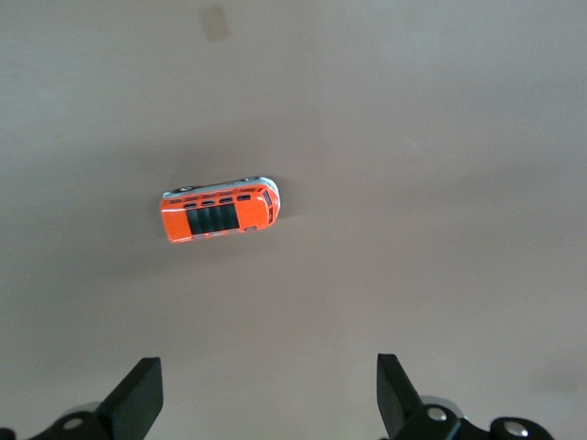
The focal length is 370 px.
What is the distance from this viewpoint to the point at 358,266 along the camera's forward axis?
45.9 centimetres

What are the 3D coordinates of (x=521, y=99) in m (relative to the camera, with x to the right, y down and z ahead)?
(0.249, -0.132, 0.396)

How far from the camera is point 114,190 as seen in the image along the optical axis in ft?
1.313

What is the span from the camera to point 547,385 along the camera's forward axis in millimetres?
556

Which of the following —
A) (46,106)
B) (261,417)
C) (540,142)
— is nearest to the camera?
(46,106)

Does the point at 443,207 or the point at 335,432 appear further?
the point at 335,432

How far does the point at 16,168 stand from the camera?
0.383 metres

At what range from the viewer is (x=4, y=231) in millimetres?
405

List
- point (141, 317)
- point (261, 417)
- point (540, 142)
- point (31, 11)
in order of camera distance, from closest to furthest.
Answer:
point (31, 11), point (540, 142), point (141, 317), point (261, 417)

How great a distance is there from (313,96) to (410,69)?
0.104 meters

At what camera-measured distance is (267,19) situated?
0.352m

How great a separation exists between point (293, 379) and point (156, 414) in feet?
1.333

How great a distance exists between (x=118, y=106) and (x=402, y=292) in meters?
0.398

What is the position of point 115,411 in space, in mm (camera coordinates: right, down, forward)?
(-56, 60, 113)

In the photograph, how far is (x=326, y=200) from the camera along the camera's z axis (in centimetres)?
42.5

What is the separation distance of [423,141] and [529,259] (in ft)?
0.741

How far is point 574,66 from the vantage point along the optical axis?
38.7 centimetres

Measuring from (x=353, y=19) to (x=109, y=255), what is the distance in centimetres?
37.1

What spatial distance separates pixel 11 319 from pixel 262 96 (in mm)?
408

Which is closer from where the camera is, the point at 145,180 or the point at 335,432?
the point at 145,180

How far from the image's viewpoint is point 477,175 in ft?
1.393

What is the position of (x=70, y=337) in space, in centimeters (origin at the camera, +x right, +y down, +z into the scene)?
(-28.6, 15.1, 46.2)

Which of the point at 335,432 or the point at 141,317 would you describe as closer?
the point at 141,317
